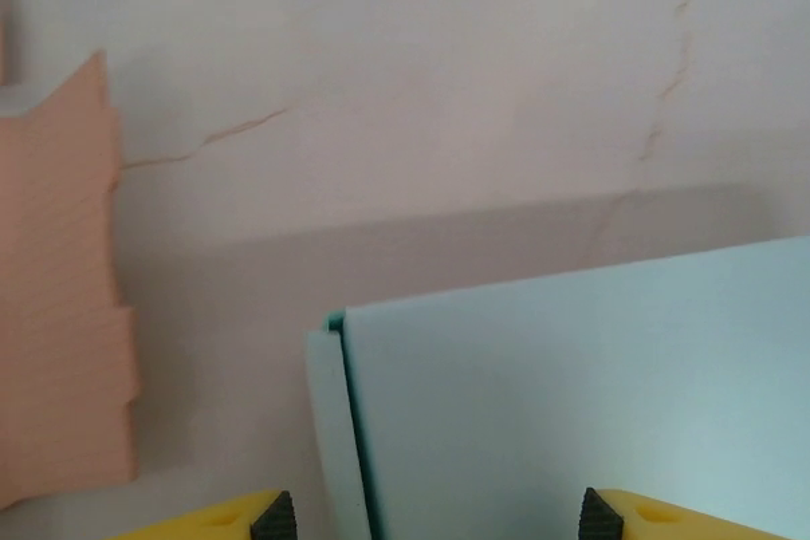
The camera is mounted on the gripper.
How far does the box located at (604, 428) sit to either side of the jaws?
3.5 cm to the right.
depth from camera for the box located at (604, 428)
Approximately 11.2 cm.
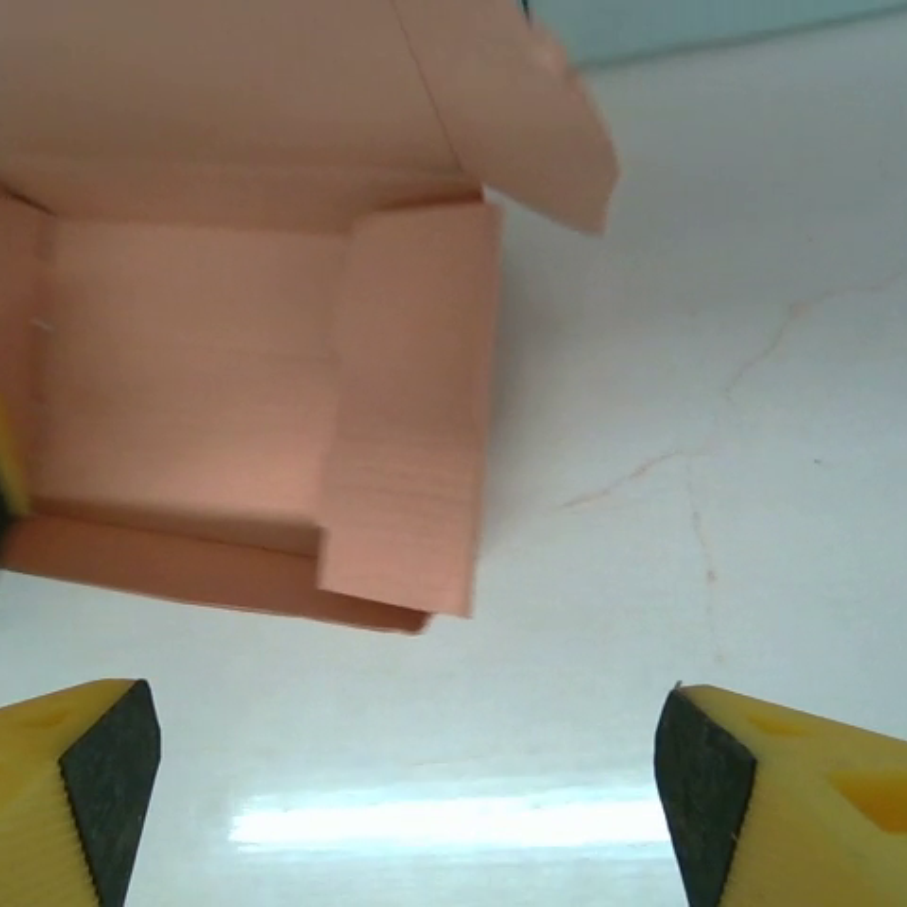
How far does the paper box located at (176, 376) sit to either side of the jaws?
7.3 cm to the left.
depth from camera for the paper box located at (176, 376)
Approximately 23.8 cm.
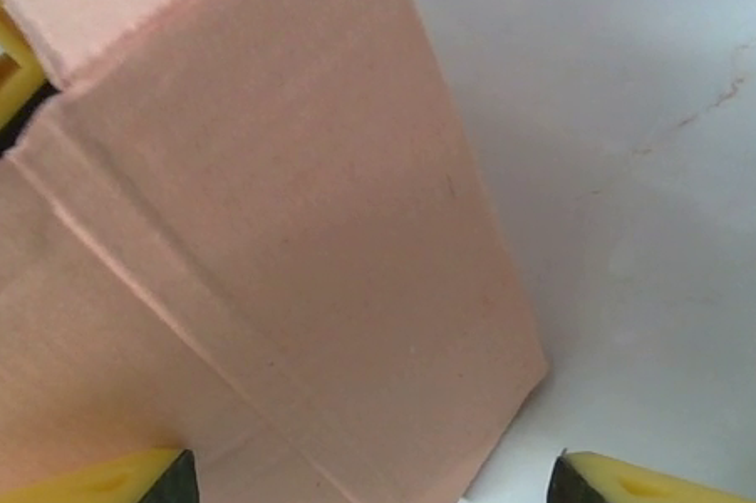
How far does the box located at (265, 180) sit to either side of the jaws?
1.3 cm to the left.
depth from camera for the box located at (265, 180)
Approximately 7.7 cm.
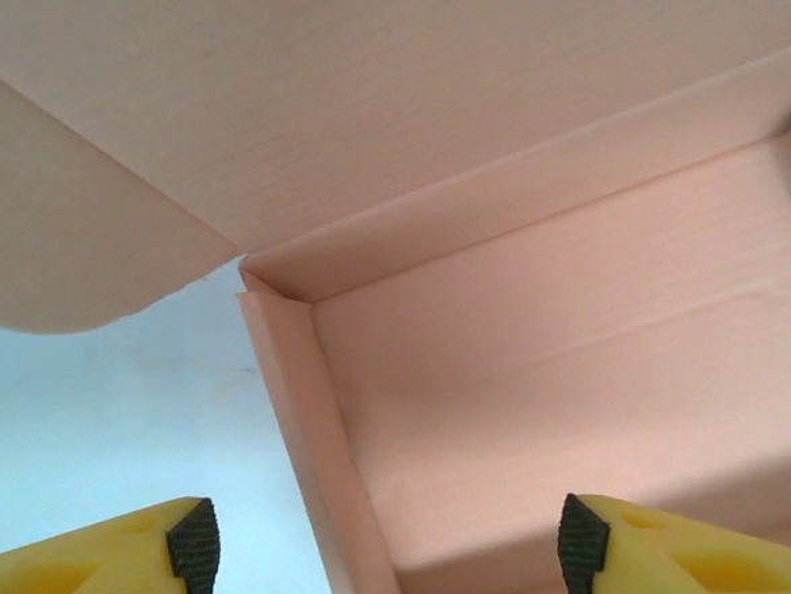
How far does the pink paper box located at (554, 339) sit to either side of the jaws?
4.9 cm to the right.
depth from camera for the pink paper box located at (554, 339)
Approximately 15.4 cm.
